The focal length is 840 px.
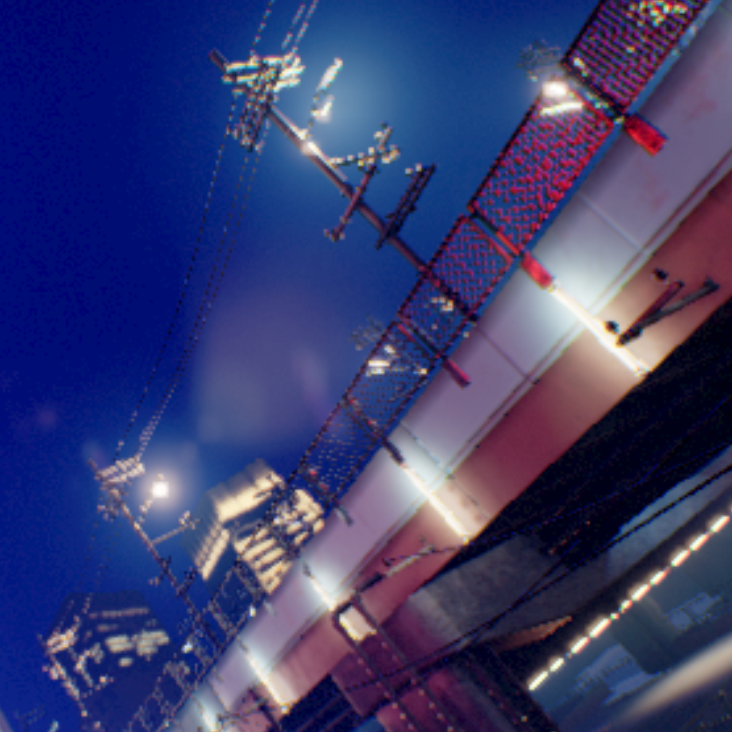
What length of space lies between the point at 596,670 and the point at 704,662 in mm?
27858

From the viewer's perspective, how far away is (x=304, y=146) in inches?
688

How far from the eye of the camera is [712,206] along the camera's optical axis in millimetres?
12322

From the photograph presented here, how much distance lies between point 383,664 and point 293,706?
7991mm

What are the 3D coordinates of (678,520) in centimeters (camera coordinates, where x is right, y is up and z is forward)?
(741, -395, 2256)

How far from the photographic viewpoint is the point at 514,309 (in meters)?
14.6

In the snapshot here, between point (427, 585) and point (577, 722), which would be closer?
point (427, 585)

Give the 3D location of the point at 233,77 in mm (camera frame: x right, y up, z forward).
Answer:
(-2963, 6016, 18193)

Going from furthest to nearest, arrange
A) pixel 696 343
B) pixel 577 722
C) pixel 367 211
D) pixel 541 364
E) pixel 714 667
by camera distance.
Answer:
pixel 577 722, pixel 714 667, pixel 367 211, pixel 696 343, pixel 541 364

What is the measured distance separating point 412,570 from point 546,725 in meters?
3.95

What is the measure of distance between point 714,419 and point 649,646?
39.8 metres

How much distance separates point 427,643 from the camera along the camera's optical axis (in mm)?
17331

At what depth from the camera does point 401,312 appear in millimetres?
16069

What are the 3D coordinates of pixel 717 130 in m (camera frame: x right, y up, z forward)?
(4.19, 2.86, 11.99)

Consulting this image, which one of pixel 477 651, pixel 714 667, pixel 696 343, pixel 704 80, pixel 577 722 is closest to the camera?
pixel 704 80

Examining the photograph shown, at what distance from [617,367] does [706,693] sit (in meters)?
31.2

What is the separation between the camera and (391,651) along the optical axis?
1777 cm

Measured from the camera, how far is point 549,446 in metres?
15.0

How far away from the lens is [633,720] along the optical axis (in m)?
44.0

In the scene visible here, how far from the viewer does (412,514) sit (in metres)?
17.7

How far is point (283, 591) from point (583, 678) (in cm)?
5828

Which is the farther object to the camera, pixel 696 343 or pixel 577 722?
pixel 577 722

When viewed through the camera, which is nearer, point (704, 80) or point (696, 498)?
point (704, 80)
